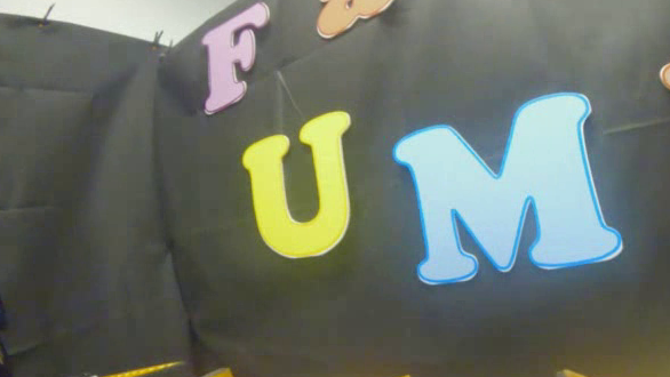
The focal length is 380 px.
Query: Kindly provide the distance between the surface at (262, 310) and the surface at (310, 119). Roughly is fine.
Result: roughly 0.51 m
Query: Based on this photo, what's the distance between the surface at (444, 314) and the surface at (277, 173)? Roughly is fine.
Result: It comes to 0.47 m.
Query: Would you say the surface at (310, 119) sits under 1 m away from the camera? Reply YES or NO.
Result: YES
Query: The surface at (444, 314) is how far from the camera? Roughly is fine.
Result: The camera is 0.60 m from the surface at (444, 314).
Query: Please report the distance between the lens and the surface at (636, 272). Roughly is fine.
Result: It's roughly 0.43 m from the lens.
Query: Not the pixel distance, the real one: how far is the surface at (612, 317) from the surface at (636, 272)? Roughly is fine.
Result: Roughly 0.10 m in a straight line.
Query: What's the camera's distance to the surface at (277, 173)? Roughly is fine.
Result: Looks like 0.80 m.
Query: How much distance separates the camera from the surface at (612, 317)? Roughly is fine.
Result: It's 0.45 m away.
